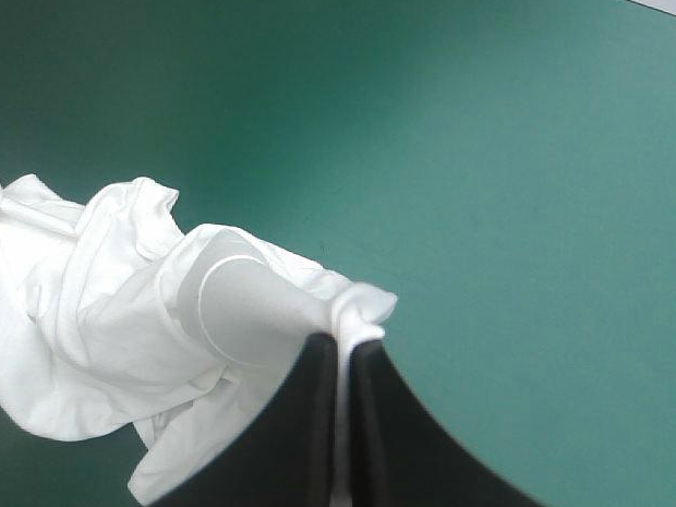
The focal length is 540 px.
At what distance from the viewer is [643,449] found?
0.401m

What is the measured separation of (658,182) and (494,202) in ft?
0.481

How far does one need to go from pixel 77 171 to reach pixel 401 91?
0.296m

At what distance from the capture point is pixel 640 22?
1.742 ft

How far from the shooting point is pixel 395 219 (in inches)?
17.97

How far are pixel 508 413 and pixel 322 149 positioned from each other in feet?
0.861

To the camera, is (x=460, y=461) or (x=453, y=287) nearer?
(x=460, y=461)

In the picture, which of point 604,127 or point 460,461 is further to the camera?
point 604,127

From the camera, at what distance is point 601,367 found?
420 mm

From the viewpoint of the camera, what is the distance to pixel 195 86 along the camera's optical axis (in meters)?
0.493

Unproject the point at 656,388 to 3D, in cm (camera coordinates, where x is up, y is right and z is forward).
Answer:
(-10.2, 24.1, 41.6)

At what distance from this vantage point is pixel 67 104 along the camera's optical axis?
1.582 feet

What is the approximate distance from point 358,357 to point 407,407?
1.9 cm

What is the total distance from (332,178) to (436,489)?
412 millimetres

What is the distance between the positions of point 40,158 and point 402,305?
1.090 feet

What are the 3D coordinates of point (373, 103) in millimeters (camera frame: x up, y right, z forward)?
(139, 33, 494)

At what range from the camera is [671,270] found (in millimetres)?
448

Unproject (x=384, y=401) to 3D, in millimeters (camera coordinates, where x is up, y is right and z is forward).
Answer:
(-24, 8, 90)

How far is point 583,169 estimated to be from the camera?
478 millimetres

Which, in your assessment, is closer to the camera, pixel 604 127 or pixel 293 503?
pixel 293 503

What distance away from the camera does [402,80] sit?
1.650ft
